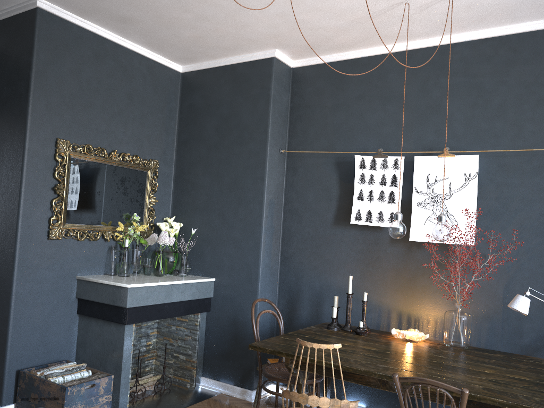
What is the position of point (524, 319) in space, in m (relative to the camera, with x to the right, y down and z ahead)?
(1.72, 0.73, 3.20)

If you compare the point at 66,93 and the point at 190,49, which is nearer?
the point at 66,93

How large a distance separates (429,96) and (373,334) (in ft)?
6.12

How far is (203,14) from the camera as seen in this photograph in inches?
137

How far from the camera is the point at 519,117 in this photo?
3.31m

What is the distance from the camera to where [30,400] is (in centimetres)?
325

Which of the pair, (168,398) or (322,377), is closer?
(322,377)

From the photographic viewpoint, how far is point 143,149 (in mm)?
4309

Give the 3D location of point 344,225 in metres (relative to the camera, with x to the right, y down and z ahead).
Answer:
(0.61, 0.12, 3.96)

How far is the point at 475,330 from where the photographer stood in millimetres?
3364

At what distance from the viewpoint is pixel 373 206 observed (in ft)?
12.3

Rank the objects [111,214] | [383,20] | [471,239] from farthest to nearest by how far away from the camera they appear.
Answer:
[111,214] > [383,20] > [471,239]

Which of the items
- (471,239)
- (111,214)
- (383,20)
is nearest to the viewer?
(471,239)

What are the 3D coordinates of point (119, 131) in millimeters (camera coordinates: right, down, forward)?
(-1323, -693, 4079)

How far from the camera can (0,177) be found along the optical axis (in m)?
3.53

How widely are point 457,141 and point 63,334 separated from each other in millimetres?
3373

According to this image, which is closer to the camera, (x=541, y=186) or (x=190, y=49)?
(x=541, y=186)

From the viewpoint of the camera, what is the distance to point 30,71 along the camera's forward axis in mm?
3422

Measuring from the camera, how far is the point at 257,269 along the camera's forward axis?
4.04 metres

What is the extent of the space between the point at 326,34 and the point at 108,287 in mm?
2579

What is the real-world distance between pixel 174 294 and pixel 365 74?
7.93 feet

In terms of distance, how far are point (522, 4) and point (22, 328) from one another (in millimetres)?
4084

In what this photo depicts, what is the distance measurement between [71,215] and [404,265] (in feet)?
8.62
